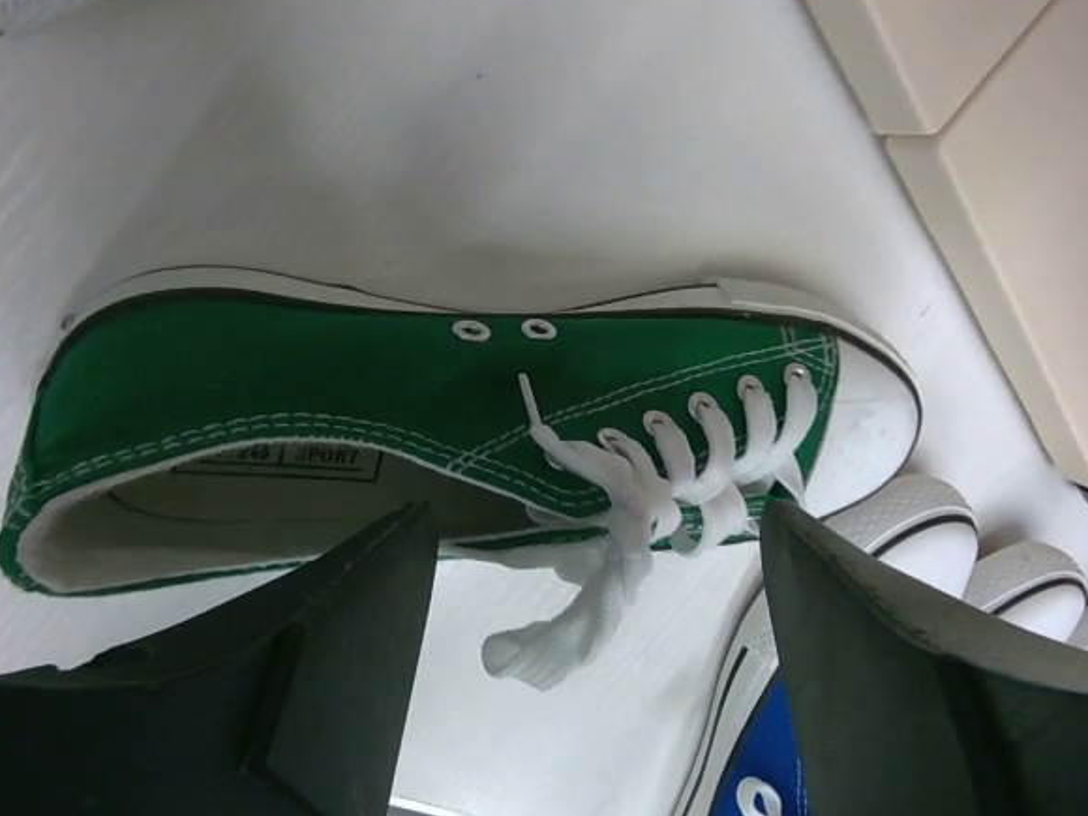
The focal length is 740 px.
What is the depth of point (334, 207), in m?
0.185
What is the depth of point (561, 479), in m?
0.164
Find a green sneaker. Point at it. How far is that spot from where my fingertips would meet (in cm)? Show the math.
Where the fingertips would meet: at (595, 521), depth ≈ 14.9 cm
Green sneaker: at (229, 417), depth ≈ 14.1 cm
Forward = object depth − fingertip depth = 14.1 − 14.9 = -0.8 cm
Right of the fingertips ≈ -7.1 cm
Down from the fingertips ≈ -2.1 cm
Straight-line distance = √(forward² + right² + down²) = √((-0.8)² + (-7.1)² + (-2.1)²) = 7.4 cm
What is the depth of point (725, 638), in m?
0.315
